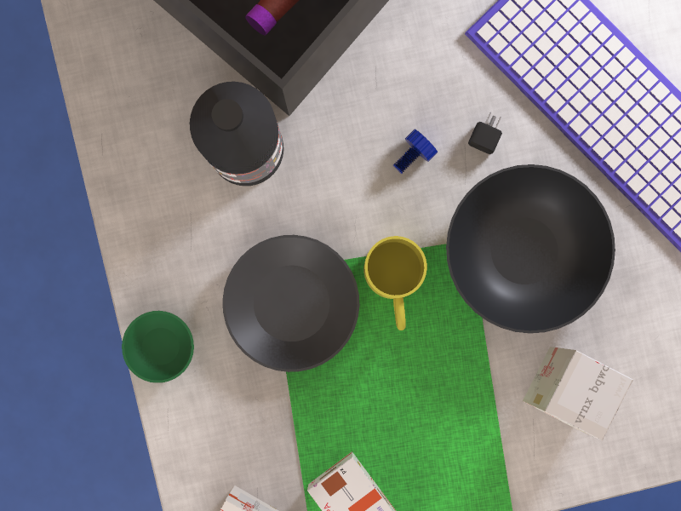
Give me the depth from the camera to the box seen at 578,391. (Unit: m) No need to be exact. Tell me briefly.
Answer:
I'd estimate 1.6 m.
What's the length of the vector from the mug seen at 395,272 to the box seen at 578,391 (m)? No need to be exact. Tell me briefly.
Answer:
Looks like 0.3 m.
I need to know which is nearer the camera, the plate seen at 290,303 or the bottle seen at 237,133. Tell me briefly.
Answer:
the bottle
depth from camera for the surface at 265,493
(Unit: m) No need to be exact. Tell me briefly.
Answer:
I'd estimate 1.8 m.
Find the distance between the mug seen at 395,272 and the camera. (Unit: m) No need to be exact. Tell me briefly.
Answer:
That's 1.8 m.
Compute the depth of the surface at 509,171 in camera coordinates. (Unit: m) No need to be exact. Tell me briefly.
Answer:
Around 1.8 m.
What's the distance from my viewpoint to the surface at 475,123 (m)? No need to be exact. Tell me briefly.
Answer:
1.9 m or so.
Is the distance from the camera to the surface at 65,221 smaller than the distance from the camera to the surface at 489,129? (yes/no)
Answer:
no
